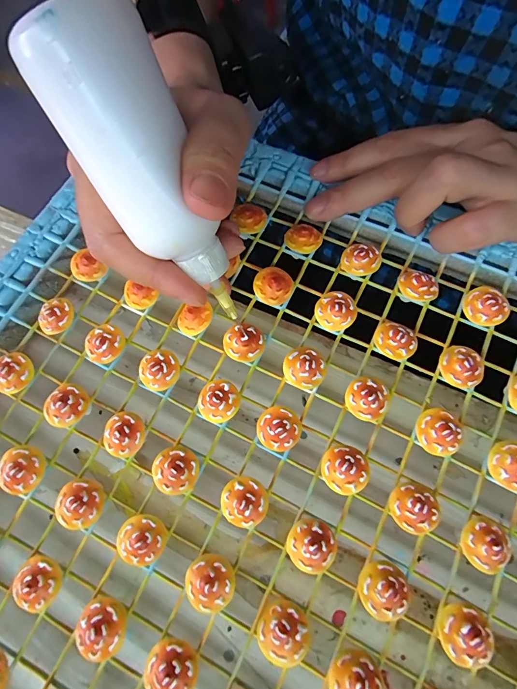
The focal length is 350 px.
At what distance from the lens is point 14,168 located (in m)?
1.375

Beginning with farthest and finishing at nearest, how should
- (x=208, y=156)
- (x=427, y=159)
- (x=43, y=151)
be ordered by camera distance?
(x=43, y=151)
(x=427, y=159)
(x=208, y=156)

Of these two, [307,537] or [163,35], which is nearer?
[307,537]

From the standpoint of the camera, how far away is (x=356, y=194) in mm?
182

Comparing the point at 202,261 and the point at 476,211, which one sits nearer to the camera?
the point at 202,261

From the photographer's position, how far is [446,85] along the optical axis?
0.175 meters

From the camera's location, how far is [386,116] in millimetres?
230

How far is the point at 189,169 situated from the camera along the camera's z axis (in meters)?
0.111

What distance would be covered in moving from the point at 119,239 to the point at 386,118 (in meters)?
0.201

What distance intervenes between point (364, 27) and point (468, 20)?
0.178ft

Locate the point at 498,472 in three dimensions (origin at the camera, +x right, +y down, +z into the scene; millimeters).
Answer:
(101, 54, 147)

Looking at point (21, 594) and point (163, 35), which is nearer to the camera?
point (21, 594)

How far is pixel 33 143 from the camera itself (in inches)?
55.22

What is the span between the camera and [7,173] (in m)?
1.367

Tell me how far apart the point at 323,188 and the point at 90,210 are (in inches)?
5.07

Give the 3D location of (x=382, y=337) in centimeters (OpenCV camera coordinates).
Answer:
(5.9, -0.4, 16.7)

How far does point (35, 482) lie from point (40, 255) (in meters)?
0.121

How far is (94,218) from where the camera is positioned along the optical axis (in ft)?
0.409

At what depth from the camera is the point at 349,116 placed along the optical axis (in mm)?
254

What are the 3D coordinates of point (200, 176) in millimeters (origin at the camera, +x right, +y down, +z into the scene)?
(-18, -52, 110)

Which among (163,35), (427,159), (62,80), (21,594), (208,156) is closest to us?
(62,80)

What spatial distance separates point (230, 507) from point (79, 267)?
14.2 centimetres

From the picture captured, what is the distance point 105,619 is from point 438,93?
282 millimetres
